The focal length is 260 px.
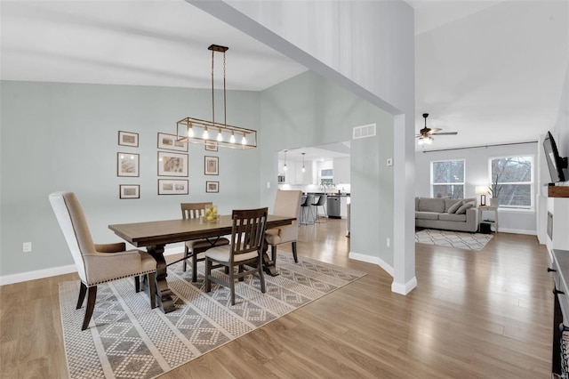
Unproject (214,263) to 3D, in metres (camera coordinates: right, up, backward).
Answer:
(-1.01, -1.07, -3.78)

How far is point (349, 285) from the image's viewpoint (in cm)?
311

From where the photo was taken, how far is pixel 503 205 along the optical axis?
7559 mm

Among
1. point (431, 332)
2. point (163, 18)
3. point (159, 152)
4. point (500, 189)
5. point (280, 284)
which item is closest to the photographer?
point (431, 332)

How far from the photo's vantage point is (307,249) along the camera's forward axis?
15.8 ft

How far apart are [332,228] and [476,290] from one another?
14.5 ft

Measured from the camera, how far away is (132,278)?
128 inches

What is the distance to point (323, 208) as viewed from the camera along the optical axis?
33.3ft

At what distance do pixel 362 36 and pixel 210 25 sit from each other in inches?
63.0

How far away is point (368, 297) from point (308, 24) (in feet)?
8.36

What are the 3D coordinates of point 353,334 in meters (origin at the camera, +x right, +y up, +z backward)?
(0.54, -1.14, -2.07)

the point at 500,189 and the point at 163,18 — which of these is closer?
the point at 163,18

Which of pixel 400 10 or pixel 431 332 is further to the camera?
pixel 400 10

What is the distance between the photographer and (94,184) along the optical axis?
12.2 feet

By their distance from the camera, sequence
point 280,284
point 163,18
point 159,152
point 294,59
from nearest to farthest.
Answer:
point 294,59 → point 163,18 → point 280,284 → point 159,152

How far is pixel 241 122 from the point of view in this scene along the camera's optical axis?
17.5 ft

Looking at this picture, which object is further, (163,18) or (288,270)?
(288,270)

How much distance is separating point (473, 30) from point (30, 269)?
5845 millimetres

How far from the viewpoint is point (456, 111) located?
16.4 ft

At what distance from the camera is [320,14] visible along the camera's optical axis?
1.73 metres

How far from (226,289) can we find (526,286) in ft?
11.4

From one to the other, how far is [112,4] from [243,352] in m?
2.91

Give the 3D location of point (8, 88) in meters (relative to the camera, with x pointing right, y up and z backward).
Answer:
(-3.28, 1.20, -3.12)
